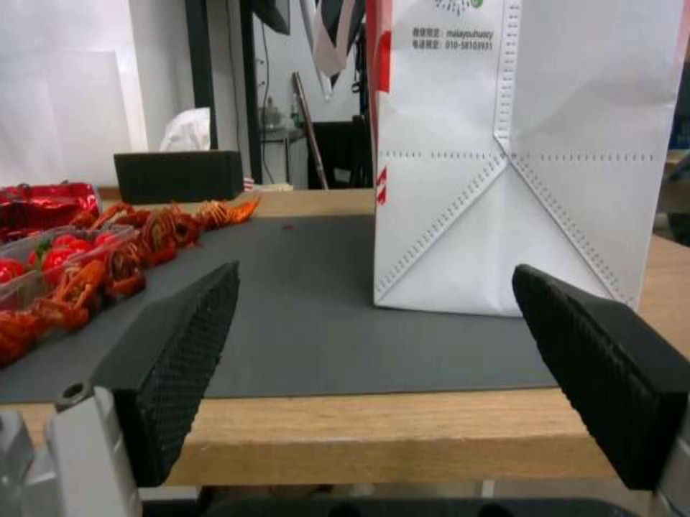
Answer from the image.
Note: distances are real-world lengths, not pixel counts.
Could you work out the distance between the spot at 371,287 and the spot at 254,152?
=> 120.1 cm
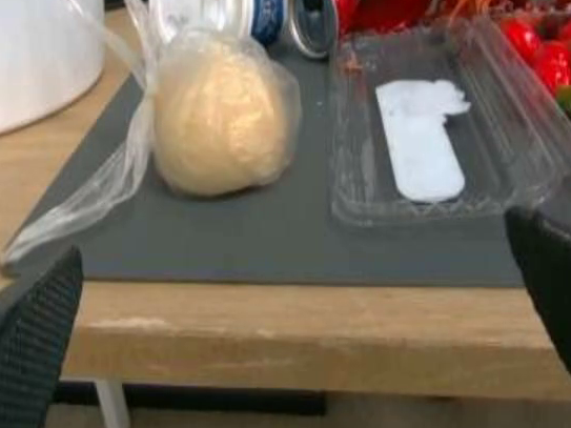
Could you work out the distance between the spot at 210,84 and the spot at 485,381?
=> 16.5 cm
